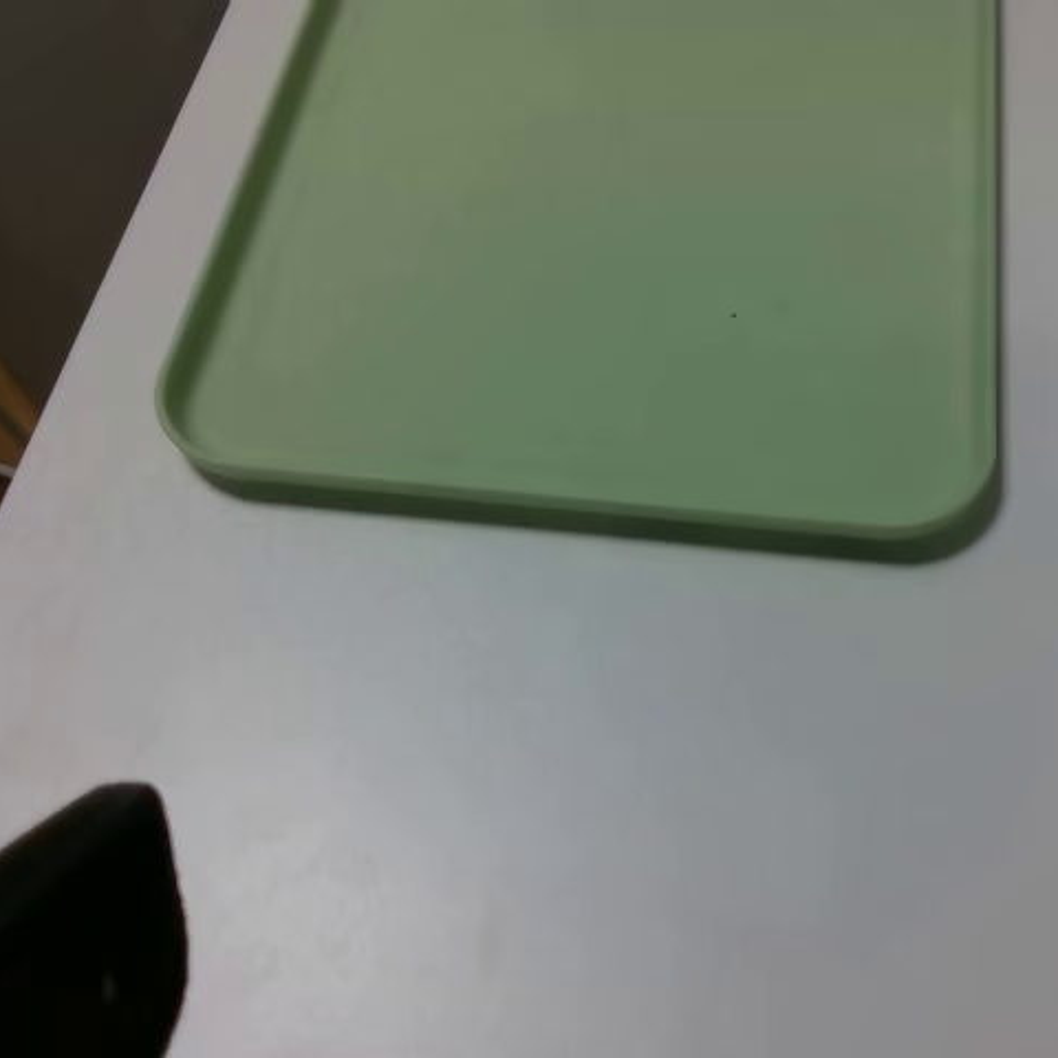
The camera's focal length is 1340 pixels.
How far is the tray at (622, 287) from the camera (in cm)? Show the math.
Actual span ≈ 26.9 cm
Opposite edges: (206, 277), (1000, 281)
Apparent span = √((1000 - 206)² + (281 - 277)²) = 794 px
Distance from the camera = focal length · actual span / apparent span = 1340 · 26.9 / 794 = 45.4 cm
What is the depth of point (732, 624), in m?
0.39
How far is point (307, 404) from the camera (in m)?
0.43
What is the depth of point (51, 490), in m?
0.42
